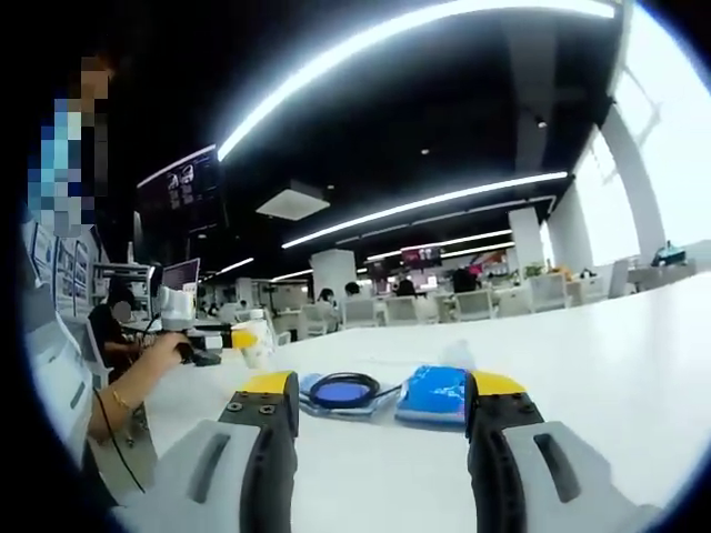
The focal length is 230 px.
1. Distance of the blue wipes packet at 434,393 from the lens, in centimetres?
~28.5 centimetres.
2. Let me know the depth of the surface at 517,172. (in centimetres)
~338.3 centimetres.
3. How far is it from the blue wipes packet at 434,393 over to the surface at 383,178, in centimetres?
~372.0 centimetres.
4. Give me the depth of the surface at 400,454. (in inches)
~8.4 inches.
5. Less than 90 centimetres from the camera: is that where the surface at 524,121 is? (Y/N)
N.
